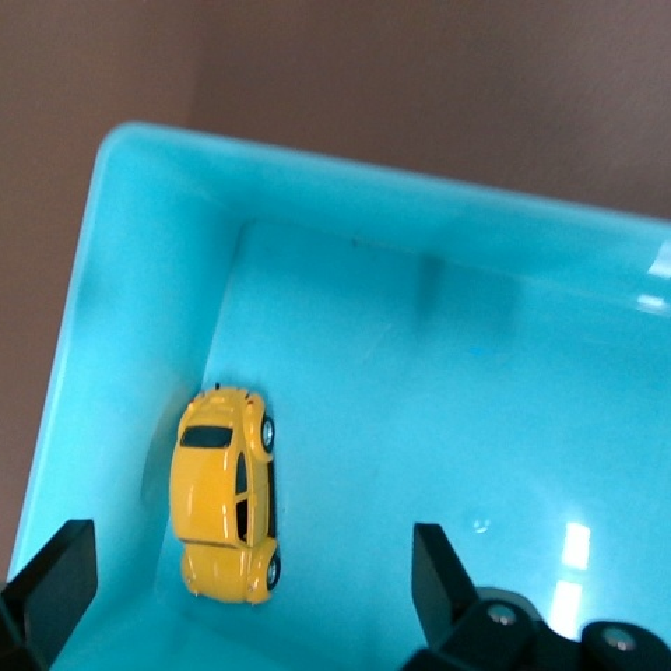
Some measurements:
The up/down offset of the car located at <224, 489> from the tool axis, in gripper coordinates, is 2.0 centimeters down.
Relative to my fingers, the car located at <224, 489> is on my left.
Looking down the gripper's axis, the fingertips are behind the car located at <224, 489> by 8.4 centimeters.
